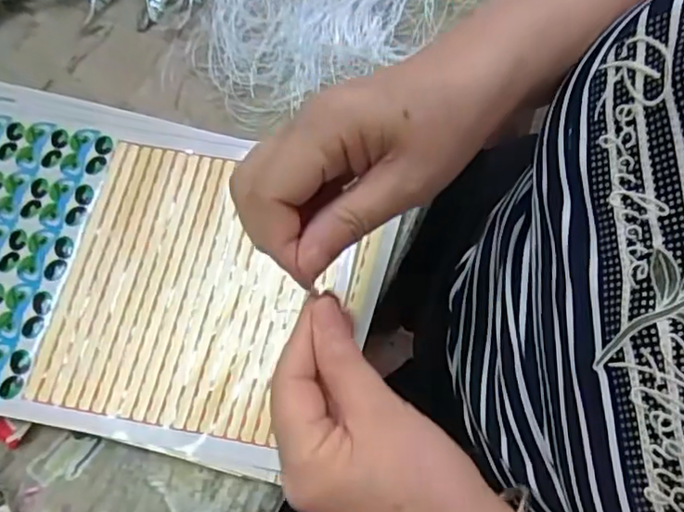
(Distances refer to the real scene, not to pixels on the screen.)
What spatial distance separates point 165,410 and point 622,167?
298 mm

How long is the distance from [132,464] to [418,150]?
0.892ft

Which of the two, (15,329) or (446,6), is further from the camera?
(446,6)

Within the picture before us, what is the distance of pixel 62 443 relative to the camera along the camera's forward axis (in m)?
0.397

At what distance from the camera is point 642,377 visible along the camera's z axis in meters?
0.204

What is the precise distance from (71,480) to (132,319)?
4.28 inches

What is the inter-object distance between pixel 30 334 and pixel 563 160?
1.142 ft

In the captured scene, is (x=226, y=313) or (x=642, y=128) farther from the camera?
(x=226, y=313)

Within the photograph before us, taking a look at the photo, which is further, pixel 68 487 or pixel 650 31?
pixel 68 487

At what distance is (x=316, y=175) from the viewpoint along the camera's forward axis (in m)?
0.248

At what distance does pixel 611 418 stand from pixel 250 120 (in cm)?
35.1

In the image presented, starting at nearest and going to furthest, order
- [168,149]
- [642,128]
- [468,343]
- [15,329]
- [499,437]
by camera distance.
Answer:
[642,128] < [499,437] < [468,343] < [15,329] < [168,149]

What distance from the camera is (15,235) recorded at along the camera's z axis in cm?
44.8

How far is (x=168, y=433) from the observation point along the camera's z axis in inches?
14.92

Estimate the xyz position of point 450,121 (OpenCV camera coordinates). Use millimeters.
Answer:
(46, -54, 256)

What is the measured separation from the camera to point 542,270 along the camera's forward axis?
279mm

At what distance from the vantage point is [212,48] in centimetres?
50.5

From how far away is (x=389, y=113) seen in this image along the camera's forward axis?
24.7 cm

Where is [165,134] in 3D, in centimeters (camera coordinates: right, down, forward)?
(-12.4, -8.4, 46.7)

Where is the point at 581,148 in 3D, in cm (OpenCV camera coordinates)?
(10.2, -4.4, 25.6)

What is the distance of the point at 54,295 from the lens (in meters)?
0.426

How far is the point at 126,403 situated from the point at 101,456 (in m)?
0.039

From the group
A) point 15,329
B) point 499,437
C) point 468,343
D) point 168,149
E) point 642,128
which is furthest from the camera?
point 168,149
